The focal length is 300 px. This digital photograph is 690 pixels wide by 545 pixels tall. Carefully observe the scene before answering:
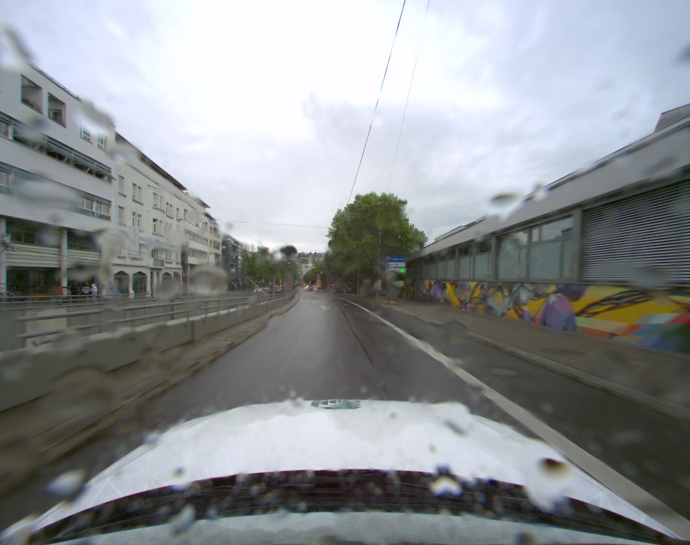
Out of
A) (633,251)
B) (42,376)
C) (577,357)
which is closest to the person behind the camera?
(42,376)

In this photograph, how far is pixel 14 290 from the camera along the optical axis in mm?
21314

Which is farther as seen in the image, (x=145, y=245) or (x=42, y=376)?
(x=145, y=245)

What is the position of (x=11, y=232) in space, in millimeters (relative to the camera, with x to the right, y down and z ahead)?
(-28425, -3334, 24596)

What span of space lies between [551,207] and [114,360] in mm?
13800

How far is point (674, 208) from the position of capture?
25.0ft

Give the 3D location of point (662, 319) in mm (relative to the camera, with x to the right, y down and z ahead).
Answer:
(7442, 1096, 7461)

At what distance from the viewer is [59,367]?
382cm

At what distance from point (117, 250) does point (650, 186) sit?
41.0 m

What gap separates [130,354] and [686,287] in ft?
37.6

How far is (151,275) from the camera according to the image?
4004 centimetres

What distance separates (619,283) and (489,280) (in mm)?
8600

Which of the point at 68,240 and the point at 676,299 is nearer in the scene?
the point at 676,299

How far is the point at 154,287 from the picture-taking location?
1590 inches

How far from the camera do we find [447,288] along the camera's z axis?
83.2 feet

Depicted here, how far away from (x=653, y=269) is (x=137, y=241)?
41508mm

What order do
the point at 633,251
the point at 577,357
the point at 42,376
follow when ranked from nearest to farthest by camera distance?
the point at 42,376 < the point at 577,357 < the point at 633,251

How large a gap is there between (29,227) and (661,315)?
38.9m

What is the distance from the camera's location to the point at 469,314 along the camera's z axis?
16569 mm

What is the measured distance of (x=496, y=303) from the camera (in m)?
16.2

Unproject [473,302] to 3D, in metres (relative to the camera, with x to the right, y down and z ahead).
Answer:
(8.01, 1.89, 19.33)

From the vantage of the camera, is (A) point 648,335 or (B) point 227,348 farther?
(A) point 648,335

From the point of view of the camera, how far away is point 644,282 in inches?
319
